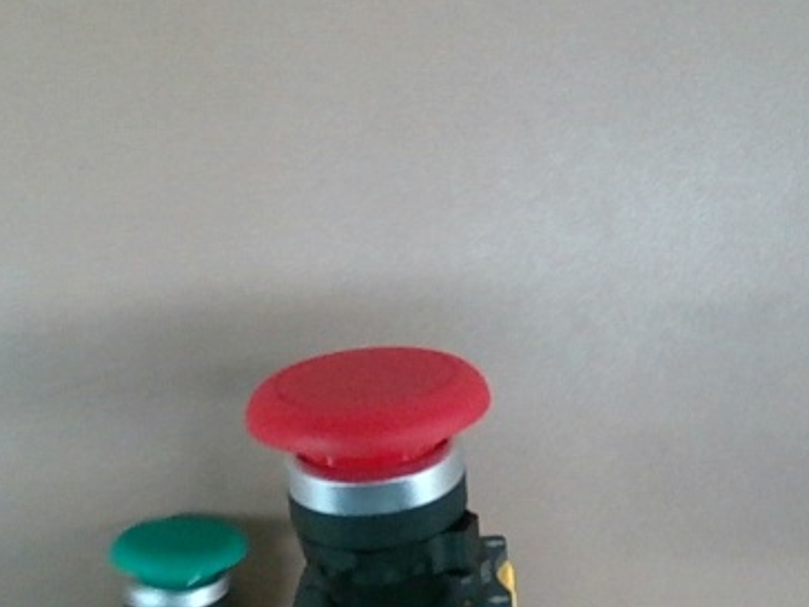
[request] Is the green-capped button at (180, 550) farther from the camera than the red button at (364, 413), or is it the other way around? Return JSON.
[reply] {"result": "green-capped button"}
